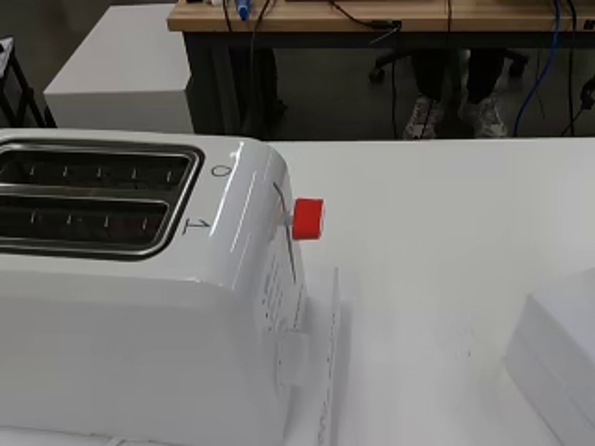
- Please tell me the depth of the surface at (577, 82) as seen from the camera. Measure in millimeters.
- 2344 millimeters
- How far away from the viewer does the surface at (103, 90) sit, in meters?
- 1.480 meters
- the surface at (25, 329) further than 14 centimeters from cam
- Yep
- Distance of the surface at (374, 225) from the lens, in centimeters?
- 66.0 centimeters
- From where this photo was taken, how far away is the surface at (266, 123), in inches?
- 91.2 inches
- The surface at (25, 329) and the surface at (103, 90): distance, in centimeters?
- 125.0 centimeters
